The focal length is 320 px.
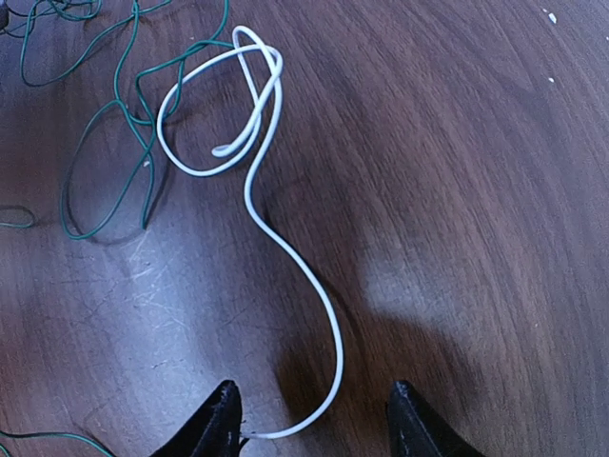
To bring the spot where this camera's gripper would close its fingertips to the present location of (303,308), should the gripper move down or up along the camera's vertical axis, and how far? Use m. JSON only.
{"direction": "up", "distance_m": 0.025}

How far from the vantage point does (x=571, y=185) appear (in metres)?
0.11

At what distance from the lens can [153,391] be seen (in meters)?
0.12

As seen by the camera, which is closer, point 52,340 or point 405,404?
point 405,404

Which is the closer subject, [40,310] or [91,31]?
[40,310]

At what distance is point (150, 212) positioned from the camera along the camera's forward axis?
12.8 cm

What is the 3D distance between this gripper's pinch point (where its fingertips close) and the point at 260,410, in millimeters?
31

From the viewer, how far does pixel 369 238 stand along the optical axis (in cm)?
11.7

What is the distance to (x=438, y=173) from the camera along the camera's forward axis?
0.12 meters

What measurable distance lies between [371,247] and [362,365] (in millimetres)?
44

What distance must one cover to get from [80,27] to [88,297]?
7.56 inches

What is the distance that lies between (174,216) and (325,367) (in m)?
0.08

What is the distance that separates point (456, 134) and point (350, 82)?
1.95 inches

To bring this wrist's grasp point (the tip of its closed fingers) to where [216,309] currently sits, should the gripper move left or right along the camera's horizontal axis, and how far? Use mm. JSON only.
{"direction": "left", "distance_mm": 37}

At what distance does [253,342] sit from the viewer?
0.375ft

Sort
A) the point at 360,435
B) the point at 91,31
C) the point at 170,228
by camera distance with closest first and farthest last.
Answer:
1. the point at 360,435
2. the point at 170,228
3. the point at 91,31

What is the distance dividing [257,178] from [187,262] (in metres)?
0.04

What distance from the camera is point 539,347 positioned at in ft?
0.33

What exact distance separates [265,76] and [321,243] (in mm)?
78

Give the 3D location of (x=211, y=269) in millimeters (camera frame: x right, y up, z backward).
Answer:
(-38, -17, -121)

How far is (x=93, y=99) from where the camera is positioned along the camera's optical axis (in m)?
0.14

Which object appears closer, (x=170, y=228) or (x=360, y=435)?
(x=360, y=435)

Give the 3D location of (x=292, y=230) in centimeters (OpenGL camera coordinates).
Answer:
(-0.6, -0.2, -12.0)

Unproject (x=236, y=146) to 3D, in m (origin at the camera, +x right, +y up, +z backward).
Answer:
(-0.030, 0.033, -0.128)

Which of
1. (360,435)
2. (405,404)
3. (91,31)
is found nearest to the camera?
(405,404)

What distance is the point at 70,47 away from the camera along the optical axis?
0.16 m

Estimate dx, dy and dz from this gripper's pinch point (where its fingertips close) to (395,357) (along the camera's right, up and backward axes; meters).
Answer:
(0.030, 0.007, -0.016)
